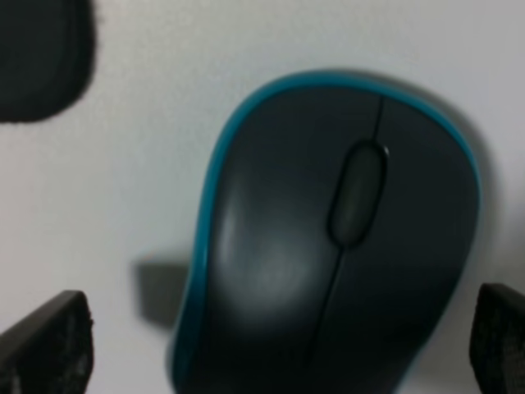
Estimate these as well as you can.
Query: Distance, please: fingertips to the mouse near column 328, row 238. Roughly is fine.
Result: 4 cm.
